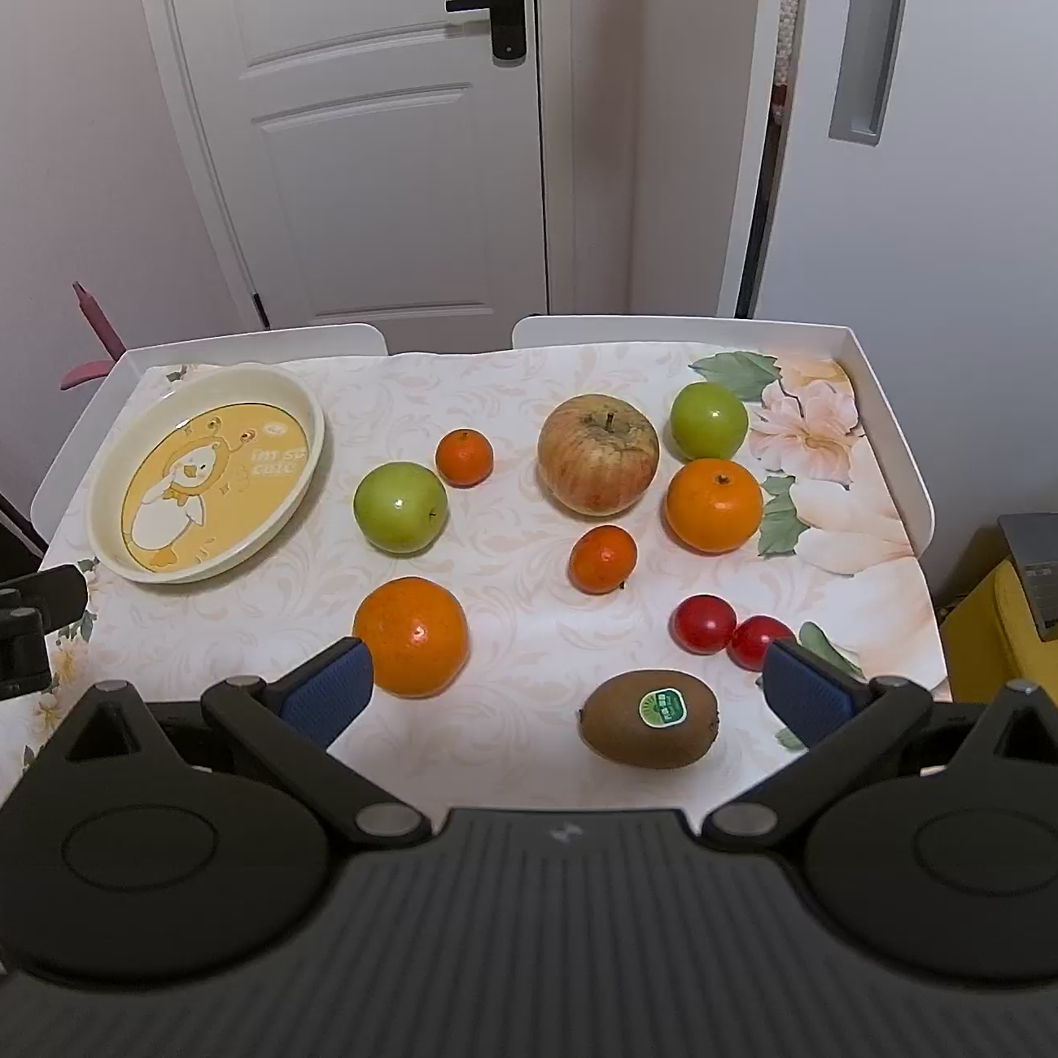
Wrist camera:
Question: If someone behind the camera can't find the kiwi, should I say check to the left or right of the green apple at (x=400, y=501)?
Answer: right

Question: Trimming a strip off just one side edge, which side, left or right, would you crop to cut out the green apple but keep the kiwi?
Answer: left

